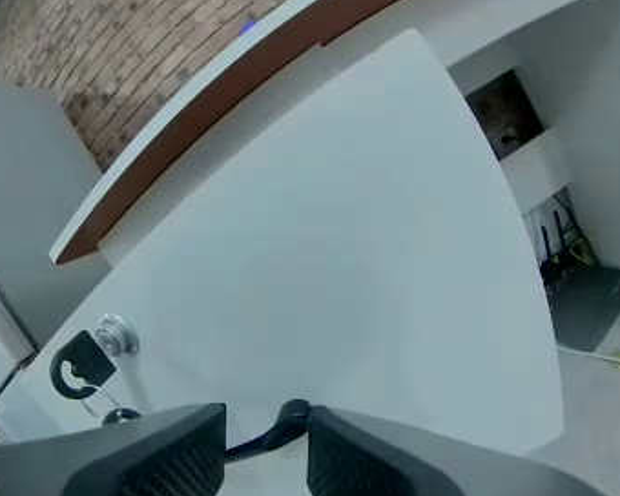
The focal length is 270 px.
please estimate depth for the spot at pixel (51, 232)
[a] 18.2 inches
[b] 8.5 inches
a

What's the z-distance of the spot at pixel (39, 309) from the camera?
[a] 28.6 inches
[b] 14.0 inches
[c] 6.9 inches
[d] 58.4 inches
b

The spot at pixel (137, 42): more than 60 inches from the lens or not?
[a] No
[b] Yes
a

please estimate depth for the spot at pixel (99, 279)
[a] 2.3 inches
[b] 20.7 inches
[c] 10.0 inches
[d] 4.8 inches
b

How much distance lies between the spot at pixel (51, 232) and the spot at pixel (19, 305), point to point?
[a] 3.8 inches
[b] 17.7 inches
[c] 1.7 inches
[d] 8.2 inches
d

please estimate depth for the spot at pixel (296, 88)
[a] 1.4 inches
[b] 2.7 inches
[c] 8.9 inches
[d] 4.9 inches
c

